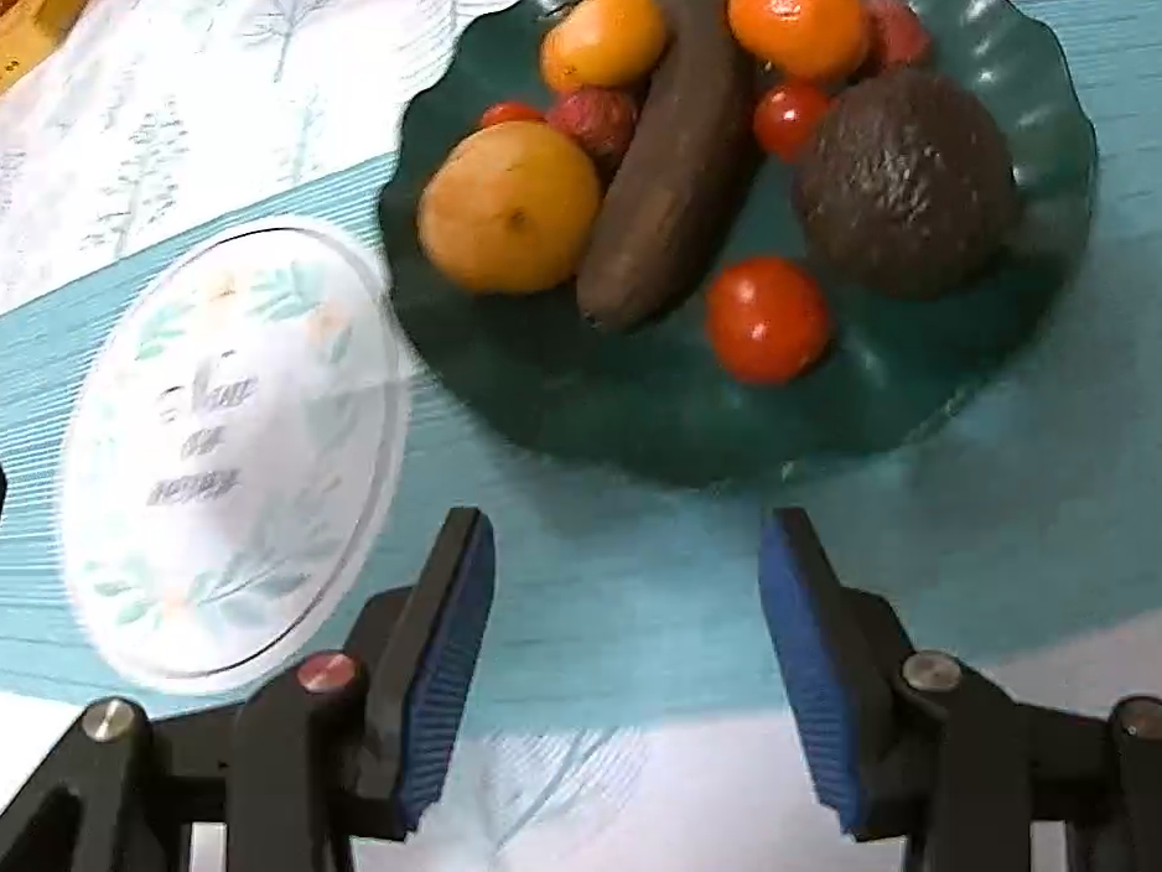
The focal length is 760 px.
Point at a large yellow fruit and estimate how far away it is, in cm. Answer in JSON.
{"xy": [511, 209], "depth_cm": 20.8}
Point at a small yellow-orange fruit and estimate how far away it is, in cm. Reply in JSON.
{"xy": [605, 35], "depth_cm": 22.4}
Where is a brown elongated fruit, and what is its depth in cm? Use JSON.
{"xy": [672, 170], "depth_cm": 21.0}
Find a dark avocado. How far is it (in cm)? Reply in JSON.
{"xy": [907, 183], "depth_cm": 17.0}
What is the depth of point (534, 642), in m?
0.198
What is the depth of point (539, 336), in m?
0.230
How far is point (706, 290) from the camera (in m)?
0.226
